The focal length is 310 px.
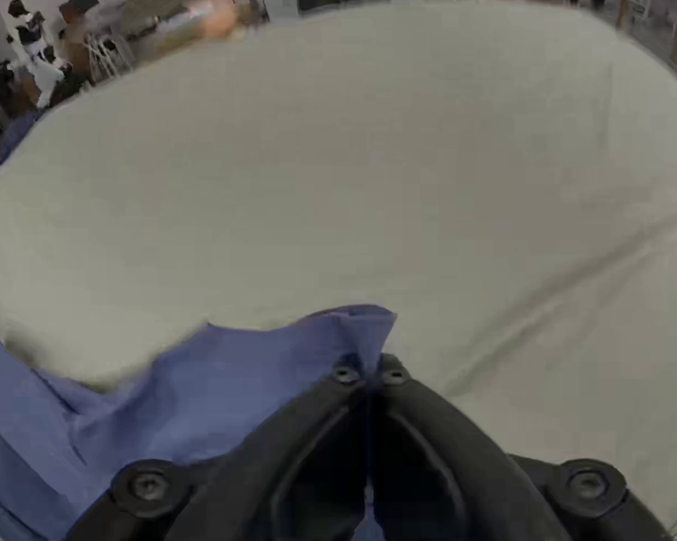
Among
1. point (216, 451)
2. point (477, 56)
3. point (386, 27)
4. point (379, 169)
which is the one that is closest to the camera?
point (216, 451)

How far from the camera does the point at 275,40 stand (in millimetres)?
505

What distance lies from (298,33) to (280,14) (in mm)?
625

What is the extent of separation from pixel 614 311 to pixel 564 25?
0.658 metres

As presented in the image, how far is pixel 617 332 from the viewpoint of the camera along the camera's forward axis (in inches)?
6.34

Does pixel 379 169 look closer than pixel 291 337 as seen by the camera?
No

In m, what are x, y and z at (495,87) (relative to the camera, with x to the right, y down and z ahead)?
(0.191, -0.220, 0.305)

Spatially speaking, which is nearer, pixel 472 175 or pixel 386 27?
pixel 472 175

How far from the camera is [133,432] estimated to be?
0.513 feet

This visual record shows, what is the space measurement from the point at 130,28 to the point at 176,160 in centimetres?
133.3

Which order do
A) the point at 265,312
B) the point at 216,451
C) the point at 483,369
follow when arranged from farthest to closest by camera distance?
the point at 265,312
the point at 483,369
the point at 216,451

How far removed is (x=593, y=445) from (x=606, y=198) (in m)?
0.208

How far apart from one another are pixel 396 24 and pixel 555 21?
377 millimetres

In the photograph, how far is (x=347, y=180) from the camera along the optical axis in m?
0.266

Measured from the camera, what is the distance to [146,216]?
29.4cm

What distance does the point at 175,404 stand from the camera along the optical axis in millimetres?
166

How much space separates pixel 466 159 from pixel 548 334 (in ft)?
0.551

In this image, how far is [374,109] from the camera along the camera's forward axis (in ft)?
1.025

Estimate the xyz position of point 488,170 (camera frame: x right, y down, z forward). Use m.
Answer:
(0.132, -0.086, 0.245)

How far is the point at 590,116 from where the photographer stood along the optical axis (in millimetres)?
258

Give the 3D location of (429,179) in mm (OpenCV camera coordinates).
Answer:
(77, -76, 251)

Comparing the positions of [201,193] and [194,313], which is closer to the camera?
[194,313]

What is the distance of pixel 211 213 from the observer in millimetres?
277
